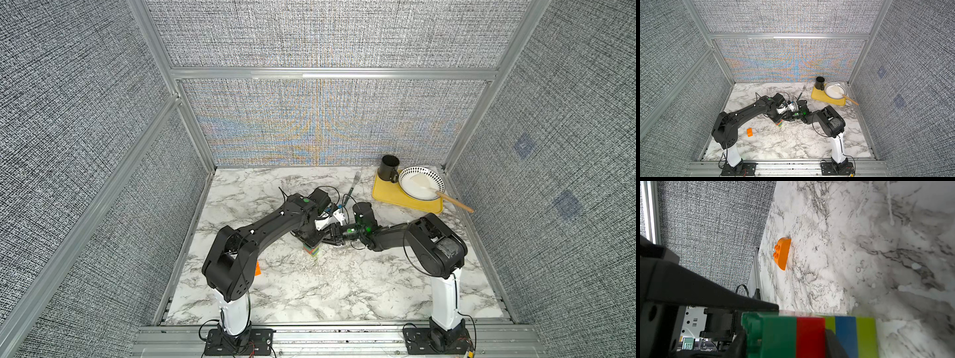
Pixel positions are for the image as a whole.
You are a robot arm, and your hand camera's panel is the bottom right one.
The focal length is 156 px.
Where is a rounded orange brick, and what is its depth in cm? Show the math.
Pixel: (782, 254)
Edge pixels: (778, 266), (784, 237)
Span in pixels = sqrt((784 - 778)**2 + (266 - 237)**2) = 30 px
Real span ~ 5.7 cm
Distance = focal length * real span / span in pixels = 156 * 5.7 / 30 = 29.6 cm
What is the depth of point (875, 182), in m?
0.139
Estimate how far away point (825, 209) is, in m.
0.209
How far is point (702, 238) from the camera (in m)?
0.663
